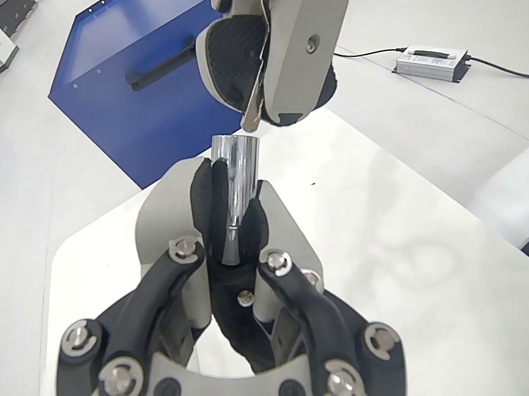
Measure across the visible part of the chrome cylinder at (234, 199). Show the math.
True size ≈ 4.9 cm
Opposite edges: (234, 134), (234, 264)
Size in pixels = 264 - 134 = 130 px
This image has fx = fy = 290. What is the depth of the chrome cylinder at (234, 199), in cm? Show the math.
Depth = focal length · true size / size in pixels = 290 · 4.9 / 130 = 10.9 cm
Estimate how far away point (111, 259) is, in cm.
50.5
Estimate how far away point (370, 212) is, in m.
0.372
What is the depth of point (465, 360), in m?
0.249
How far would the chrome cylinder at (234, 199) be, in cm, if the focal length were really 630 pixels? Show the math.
Depth = focal length · true size / size in pixels = 630 · 4.9 / 130 = 23.7 cm
